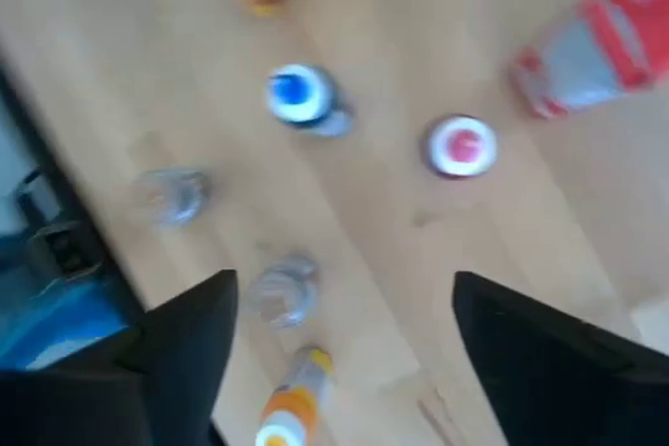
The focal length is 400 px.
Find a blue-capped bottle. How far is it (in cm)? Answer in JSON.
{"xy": [297, 96], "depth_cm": 19.9}
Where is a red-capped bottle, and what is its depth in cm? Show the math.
Pixel: (460, 146)
Opposite edges: (461, 115), (461, 177)
Apparent span = 177 - 115 = 62 px
Actual span ≈ 2.9 cm
Depth = focal length * actual span / apparent span = 400 * 2.9 / 62 = 18.7 cm
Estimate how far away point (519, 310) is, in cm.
8.0
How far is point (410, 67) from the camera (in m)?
0.278
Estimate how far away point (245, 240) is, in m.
0.322
